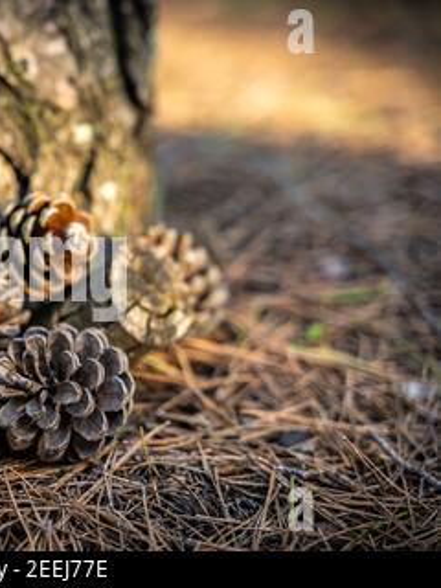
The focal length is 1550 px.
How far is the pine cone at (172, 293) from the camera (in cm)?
69.0
